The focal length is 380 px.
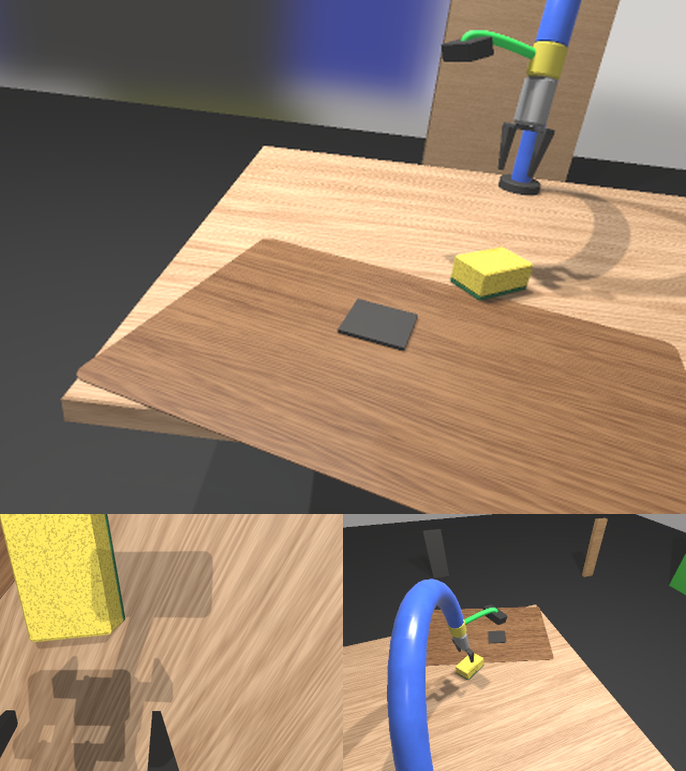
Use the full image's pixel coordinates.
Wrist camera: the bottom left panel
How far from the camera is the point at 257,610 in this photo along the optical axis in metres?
0.28

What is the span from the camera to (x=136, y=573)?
0.932ft

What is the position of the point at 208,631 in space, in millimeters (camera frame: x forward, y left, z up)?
(290, -28, 8)

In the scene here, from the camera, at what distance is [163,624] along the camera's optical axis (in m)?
0.29

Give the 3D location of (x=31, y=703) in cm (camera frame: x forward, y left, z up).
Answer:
(32.9, 12.0, -5.2)

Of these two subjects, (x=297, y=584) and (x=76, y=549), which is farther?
(x=297, y=584)

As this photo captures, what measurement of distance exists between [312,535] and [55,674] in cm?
22.3

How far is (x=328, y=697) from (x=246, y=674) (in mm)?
64

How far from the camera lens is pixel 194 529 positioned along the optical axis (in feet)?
0.89

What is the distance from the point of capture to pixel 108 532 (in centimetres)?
27.2

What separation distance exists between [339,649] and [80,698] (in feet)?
0.68

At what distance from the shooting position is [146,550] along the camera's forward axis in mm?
279

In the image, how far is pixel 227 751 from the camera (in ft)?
1.04

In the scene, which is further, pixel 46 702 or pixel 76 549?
pixel 46 702

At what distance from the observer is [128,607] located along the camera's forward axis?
0.961 feet

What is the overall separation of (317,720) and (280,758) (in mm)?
44

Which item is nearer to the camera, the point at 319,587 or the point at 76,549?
the point at 76,549
